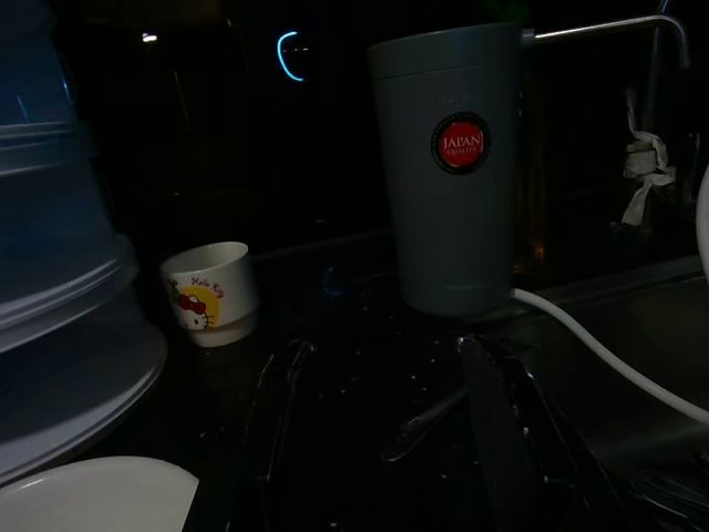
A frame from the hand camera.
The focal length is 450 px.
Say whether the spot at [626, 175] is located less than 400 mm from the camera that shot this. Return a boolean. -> False
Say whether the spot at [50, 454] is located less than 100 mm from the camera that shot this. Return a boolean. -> False
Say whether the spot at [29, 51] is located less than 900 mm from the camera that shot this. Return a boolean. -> True
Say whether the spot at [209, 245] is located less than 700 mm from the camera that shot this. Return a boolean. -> True
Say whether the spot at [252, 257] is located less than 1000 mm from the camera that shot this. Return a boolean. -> True
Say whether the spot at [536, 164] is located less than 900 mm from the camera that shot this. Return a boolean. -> True
